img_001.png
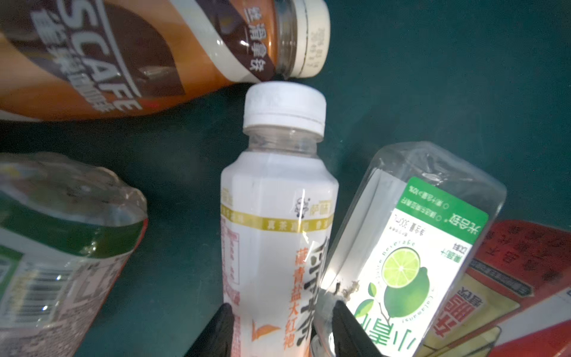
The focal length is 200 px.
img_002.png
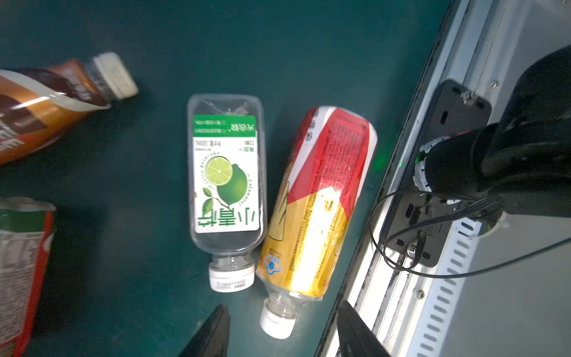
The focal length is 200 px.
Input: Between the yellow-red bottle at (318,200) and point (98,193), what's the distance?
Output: 21.0 centimeters
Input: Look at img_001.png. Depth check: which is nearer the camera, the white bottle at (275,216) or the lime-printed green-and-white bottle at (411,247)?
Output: the white bottle
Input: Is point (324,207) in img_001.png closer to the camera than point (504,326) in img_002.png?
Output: yes
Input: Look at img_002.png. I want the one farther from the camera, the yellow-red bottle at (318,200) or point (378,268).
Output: point (378,268)
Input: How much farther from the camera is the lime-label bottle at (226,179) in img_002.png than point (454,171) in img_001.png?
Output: 6.5 centimeters
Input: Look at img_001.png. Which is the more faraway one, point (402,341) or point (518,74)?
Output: point (518,74)
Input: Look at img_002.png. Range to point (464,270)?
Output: 24.2 centimeters
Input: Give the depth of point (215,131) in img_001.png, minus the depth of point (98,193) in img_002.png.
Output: -6.4 centimeters
